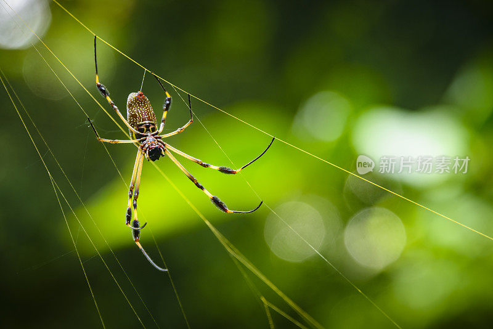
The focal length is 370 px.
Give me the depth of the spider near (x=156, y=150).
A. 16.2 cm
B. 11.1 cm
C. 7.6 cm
A
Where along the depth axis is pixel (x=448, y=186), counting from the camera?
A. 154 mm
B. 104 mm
A
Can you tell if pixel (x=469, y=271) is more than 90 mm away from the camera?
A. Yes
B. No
A
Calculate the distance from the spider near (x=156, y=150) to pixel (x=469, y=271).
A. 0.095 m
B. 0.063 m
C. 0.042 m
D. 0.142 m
D
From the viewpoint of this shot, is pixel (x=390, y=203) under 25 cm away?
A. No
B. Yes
B
